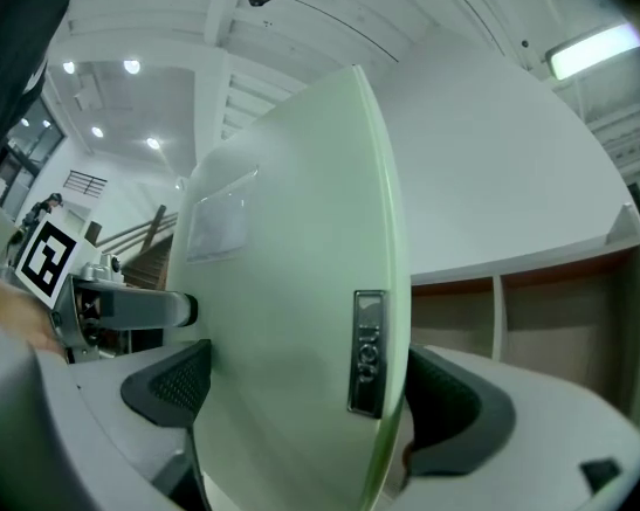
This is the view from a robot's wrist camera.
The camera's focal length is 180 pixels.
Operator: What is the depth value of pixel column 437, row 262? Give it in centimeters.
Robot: 48.9 cm.
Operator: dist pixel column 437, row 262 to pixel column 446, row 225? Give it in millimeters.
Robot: 122 mm.
